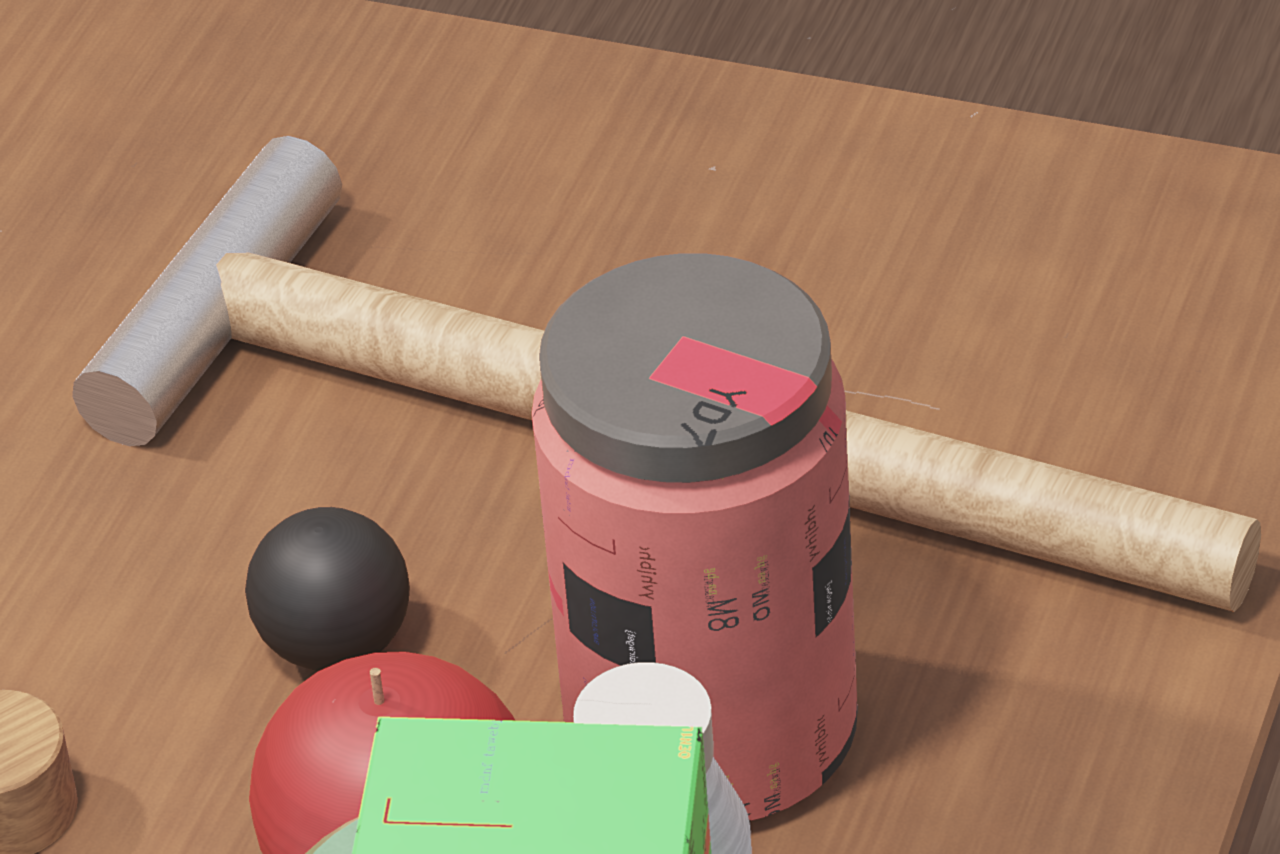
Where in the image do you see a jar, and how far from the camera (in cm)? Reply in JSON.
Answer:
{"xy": [704, 507], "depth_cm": 102.4}

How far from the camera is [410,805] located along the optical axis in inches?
31.88

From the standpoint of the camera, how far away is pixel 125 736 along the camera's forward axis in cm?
114.1

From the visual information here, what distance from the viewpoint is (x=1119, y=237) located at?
1264 mm

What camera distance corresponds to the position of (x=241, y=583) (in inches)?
46.46

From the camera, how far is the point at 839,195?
1.286m

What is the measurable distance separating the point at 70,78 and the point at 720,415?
1.302 feet

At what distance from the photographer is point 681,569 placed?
103.7 centimetres

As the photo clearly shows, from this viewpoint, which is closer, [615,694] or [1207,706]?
[615,694]

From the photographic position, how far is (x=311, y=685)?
42.04 inches

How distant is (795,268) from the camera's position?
1.263 m

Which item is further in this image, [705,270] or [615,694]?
[705,270]

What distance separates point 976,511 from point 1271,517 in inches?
3.24

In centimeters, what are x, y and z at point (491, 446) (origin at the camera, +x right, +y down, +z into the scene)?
(-4.1, 0.5, 121.4)

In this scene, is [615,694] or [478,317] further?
[478,317]

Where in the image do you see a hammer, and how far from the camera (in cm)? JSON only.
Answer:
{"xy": [503, 375], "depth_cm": 120.6}

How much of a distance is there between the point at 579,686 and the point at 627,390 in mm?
95

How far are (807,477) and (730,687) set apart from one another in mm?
62

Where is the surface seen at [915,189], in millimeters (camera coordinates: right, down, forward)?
(81, -69, 1286)
